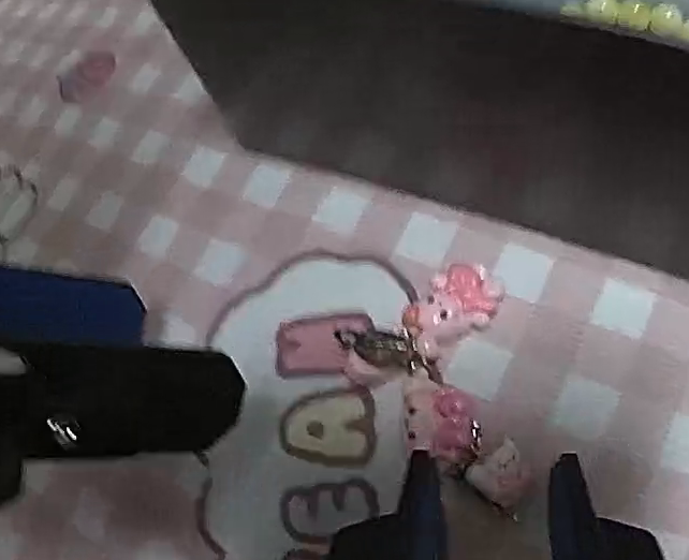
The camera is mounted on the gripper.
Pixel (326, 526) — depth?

5.2 inches.

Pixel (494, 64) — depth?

4.1 inches.

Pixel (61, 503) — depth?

6.1 inches.

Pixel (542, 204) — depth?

5.3 inches.

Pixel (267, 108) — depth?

6.2 inches.

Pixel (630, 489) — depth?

4.6 inches.

